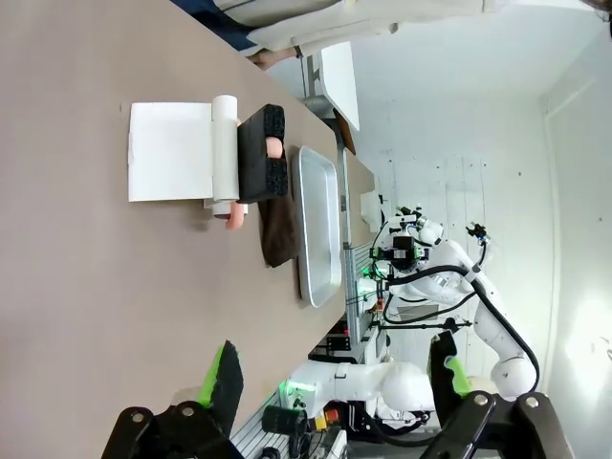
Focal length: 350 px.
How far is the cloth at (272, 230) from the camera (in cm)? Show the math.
Actual size ≈ 6.6 cm
Edges: (260, 232), (296, 228)
Apparent size = √((296 − 260)² + (232 − 228)²) = 36 px
Depth = focal length × actual size ÷ apparent size = 350 × 6.6 ÷ 36 = 64.2 cm
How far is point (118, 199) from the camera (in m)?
0.296
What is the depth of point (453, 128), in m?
3.269
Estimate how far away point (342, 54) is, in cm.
136.8
